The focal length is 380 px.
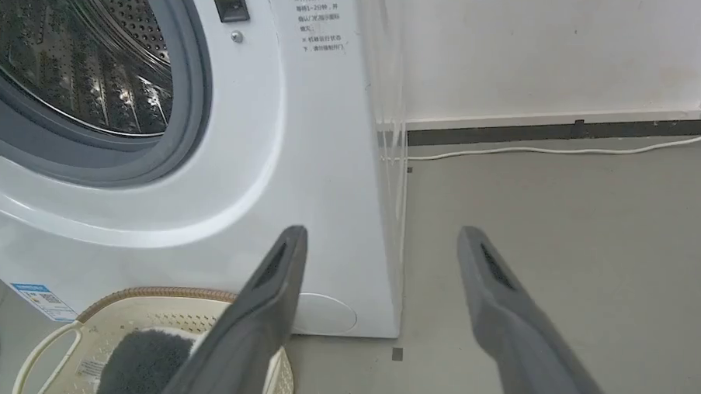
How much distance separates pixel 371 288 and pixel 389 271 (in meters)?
0.04

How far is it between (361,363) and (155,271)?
31.7 cm

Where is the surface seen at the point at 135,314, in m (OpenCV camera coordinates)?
(-0.308, 0.169, 0.548)

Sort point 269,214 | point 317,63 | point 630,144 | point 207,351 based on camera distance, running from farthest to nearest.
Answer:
point 630,144 → point 269,214 → point 317,63 → point 207,351

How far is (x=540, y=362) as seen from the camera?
0.07 metres

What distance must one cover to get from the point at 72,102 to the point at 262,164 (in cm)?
31.0

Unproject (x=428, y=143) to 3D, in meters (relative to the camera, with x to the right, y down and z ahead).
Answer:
(0.193, -0.134, 0.935)

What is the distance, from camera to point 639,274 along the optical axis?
0.58 meters

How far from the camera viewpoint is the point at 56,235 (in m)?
0.49

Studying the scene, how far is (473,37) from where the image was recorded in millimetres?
777

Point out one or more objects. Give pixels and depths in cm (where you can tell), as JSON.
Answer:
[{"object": "white cable", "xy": [576, 151]}, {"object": "drum", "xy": [70, 40], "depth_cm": 47.1}]

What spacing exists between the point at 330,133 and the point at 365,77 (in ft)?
0.19

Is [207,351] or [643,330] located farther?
[643,330]

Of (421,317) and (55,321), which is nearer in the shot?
(421,317)

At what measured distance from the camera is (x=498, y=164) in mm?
852

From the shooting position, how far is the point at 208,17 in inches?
11.81

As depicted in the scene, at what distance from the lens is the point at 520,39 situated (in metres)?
0.76

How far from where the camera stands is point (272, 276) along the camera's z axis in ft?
0.31
